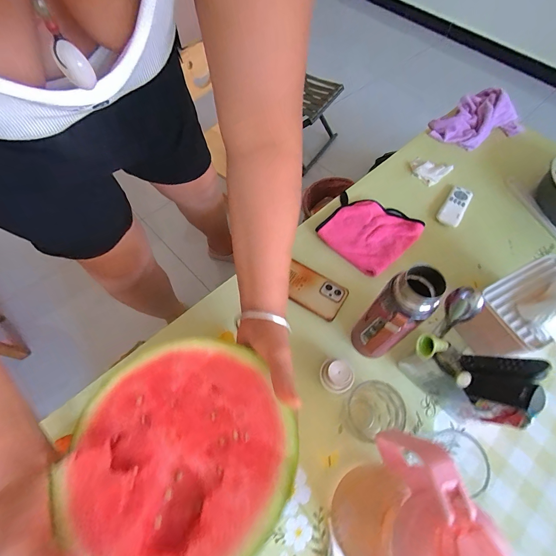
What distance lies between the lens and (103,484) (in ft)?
0.792

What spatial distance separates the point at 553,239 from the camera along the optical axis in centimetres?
64.7

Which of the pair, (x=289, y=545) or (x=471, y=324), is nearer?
(x=289, y=545)

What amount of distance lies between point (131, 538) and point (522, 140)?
96.8 centimetres

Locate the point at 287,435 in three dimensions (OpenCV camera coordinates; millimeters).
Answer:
(9, 141, 256)

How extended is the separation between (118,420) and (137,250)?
0.415 meters

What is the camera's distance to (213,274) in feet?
3.806

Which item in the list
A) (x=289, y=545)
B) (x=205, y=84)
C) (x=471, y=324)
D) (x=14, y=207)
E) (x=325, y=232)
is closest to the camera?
(x=289, y=545)

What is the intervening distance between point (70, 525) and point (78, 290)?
0.862 m

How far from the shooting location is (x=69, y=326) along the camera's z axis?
928 millimetres

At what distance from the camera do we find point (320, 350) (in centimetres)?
51.5

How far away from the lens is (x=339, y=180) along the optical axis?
103.7cm

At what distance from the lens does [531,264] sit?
0.500m

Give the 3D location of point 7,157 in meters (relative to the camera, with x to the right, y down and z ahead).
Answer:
(-0.342, -0.151, 0.393)

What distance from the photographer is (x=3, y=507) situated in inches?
8.51

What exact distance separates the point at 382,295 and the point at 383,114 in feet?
4.247

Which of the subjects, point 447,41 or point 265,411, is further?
point 447,41

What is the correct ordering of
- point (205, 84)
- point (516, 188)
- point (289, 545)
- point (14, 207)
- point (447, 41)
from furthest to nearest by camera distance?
point (447, 41) > point (205, 84) > point (516, 188) > point (14, 207) > point (289, 545)

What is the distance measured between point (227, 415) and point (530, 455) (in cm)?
48.8

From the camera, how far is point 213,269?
1.164 meters

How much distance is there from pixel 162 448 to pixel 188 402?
43mm

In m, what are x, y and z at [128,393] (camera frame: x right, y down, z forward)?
(-0.150, 0.117, 0.298)

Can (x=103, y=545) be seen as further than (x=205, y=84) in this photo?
No
